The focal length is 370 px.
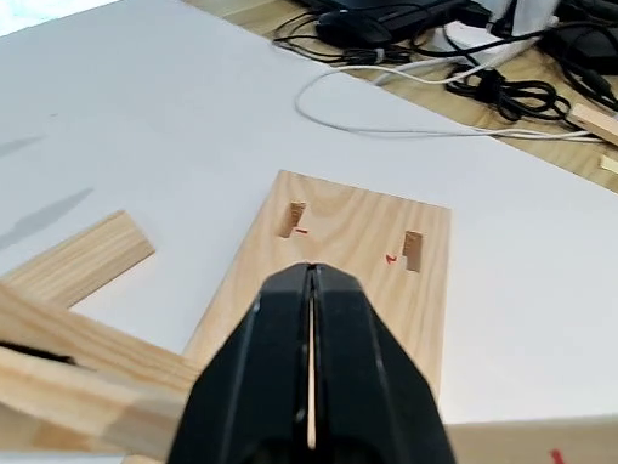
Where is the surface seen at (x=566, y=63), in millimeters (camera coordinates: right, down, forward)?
(313, -204, 458)

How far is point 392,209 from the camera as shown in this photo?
0.26 m

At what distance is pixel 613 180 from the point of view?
335 mm

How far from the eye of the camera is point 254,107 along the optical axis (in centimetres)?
38.1

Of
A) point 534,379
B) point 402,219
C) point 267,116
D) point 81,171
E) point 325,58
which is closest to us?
point 534,379

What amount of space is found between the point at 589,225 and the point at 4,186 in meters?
0.47

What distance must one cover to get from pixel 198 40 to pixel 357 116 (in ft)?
0.79

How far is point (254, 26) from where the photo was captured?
51.0 cm

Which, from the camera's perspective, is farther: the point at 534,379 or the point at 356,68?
the point at 356,68

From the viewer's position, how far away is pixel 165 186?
0.995ft

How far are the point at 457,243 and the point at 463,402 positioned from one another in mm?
116

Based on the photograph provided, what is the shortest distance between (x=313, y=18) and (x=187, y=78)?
0.22 metres

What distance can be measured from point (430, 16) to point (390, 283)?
0.44 meters

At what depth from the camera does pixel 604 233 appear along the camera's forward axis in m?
0.29

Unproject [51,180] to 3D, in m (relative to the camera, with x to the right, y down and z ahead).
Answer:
(-0.209, -0.042, 0.303)

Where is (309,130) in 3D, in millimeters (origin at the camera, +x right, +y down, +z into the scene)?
(0, -97, 359)

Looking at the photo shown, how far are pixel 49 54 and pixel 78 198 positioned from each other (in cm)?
26.3

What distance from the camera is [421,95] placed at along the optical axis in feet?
1.34

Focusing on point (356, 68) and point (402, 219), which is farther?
point (356, 68)

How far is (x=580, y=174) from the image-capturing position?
0.34 m

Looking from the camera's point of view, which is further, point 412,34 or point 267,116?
point 412,34

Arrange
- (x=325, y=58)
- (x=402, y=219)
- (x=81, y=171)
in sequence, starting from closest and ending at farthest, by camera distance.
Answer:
(x=402, y=219), (x=81, y=171), (x=325, y=58)

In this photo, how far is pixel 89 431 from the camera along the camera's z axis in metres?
0.09
